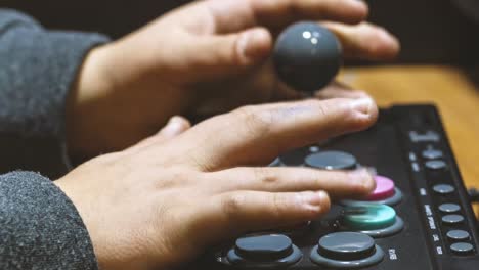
Tip to tip, the arcade button at column 264, row 252 measures about 3 cm.
Physically, the black arcade button at column 346, row 245 is about 2 cm in length.
For the black joystick ball at column 307, row 56, the width is 4 cm.
Measured from the camera, the black joystick ball at column 307, row 56 is 63 cm away.
